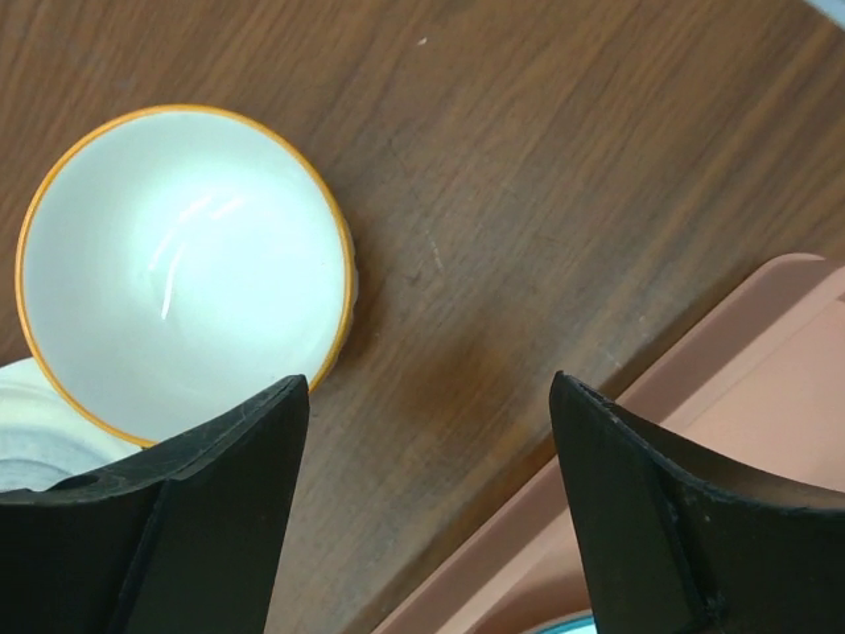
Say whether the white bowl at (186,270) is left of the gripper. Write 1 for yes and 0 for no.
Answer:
1
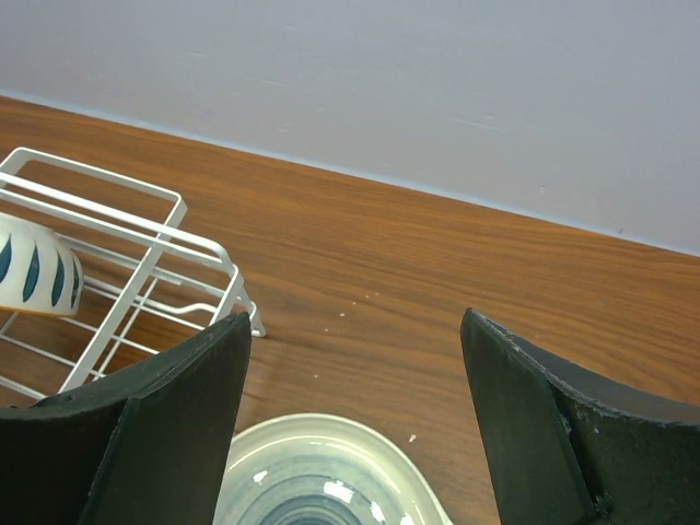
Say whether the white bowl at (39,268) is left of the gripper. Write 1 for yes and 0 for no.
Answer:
1
